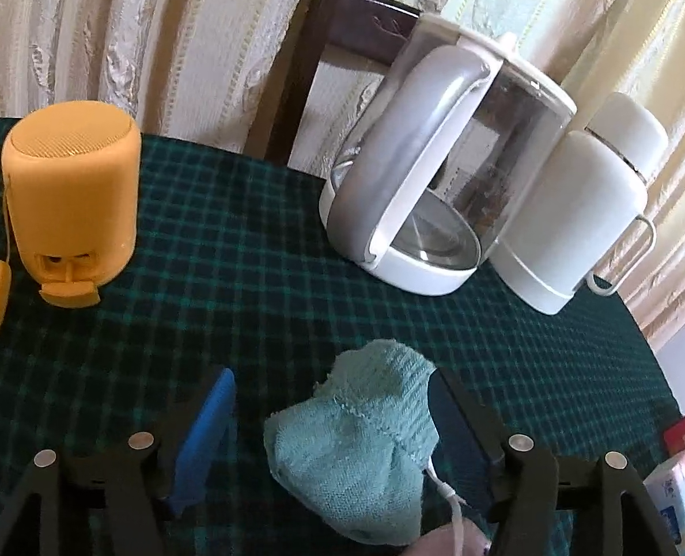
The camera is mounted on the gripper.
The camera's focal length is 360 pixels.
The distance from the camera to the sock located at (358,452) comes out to 12 cm.
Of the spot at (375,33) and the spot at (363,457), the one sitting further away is the spot at (375,33).
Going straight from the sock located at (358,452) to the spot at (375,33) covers 45 cm.
